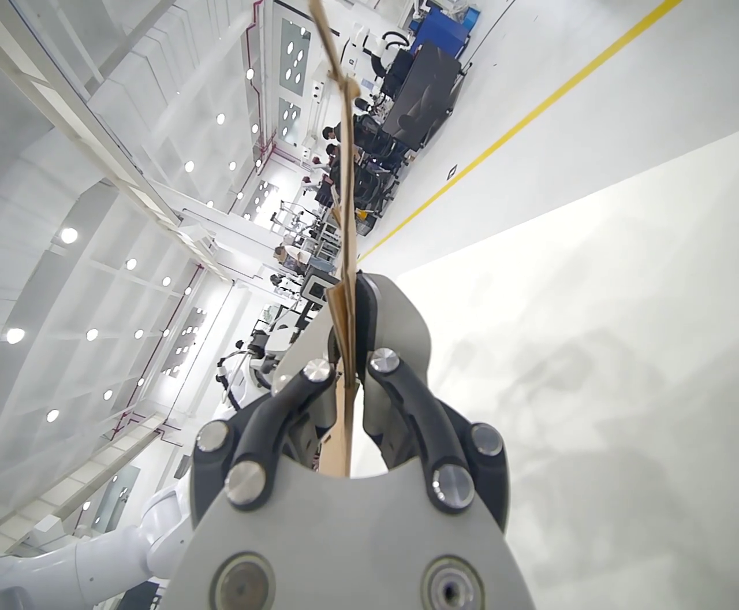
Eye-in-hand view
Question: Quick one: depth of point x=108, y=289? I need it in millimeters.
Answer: 5132 millimeters

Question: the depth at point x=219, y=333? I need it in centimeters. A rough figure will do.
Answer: 734 centimeters

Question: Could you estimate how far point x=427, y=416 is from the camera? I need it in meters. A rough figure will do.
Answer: 0.07 meters

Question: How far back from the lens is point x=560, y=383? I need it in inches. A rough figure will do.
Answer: 10 inches

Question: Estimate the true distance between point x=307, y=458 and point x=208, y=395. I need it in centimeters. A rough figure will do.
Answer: 847 centimeters

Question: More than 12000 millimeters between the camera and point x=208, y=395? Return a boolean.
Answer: False

